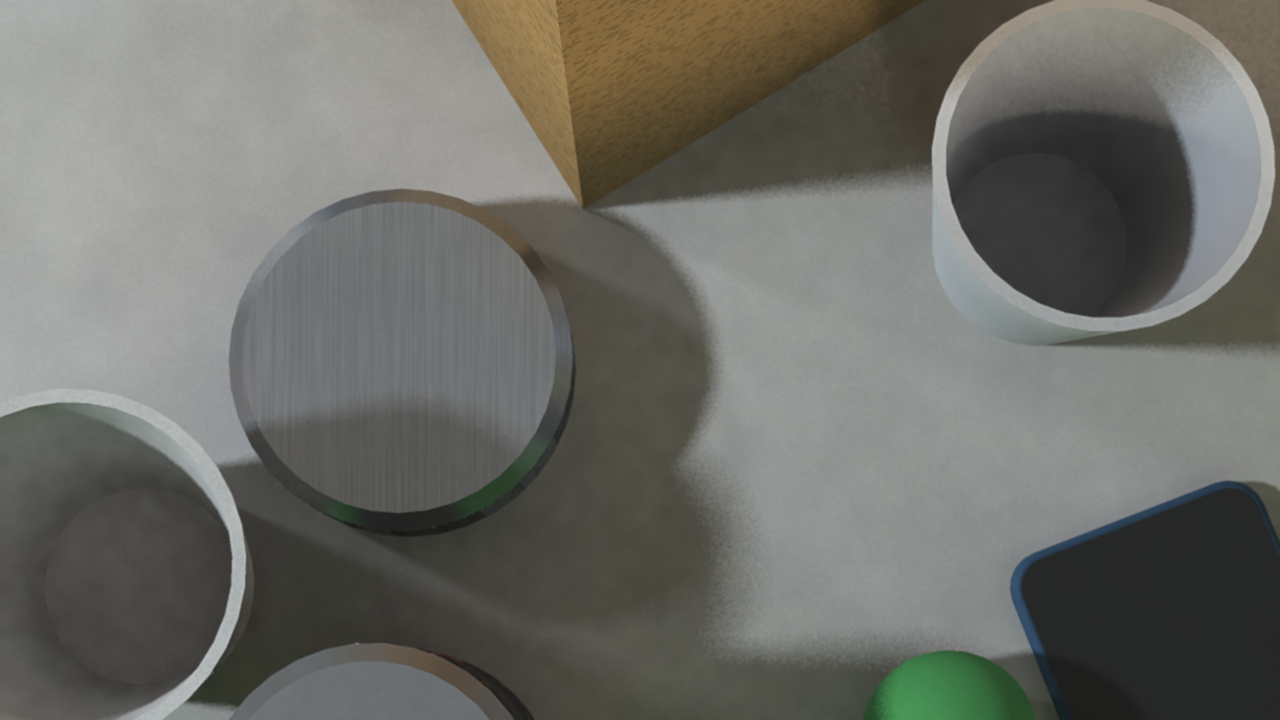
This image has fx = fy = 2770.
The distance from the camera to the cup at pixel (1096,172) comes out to 71.4 centimetres.
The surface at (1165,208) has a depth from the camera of 68.0 centimetres.
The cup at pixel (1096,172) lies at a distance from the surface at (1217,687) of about 13.5 centimetres.
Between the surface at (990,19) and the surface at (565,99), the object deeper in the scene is the surface at (990,19).
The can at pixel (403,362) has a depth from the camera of 68.0 centimetres.
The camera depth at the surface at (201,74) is 72.5 centimetres.
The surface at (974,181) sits 71.6 centimetres from the camera.
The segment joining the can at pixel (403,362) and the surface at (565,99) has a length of 11.0 centimetres.
